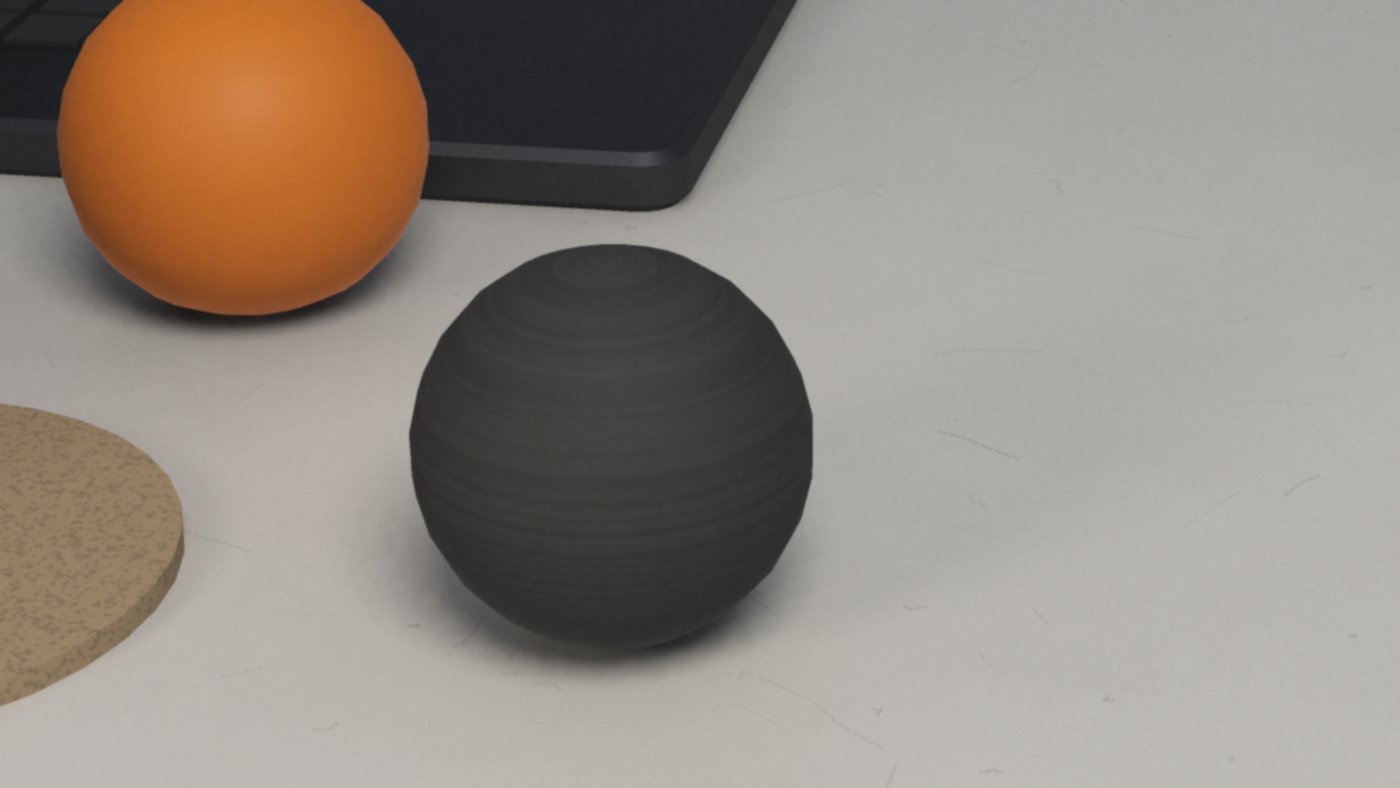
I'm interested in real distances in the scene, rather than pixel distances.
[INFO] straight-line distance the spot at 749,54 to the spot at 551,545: 10 inches.
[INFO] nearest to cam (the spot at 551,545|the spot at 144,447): The spot at 551,545.
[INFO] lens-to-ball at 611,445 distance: 17 inches.
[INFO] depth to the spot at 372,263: 22 inches.
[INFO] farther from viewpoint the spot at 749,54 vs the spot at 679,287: The spot at 749,54.
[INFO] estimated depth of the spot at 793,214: 24 inches.
